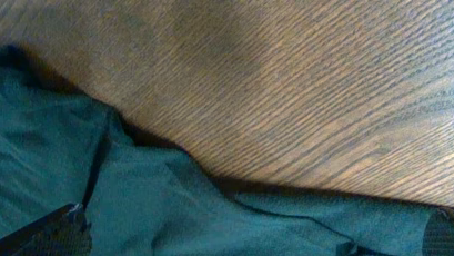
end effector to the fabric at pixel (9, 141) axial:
0.118 m
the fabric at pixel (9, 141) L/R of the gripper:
Left
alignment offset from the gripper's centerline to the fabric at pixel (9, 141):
Left by 0.155 m and down by 0.050 m
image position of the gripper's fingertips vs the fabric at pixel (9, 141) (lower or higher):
Lower
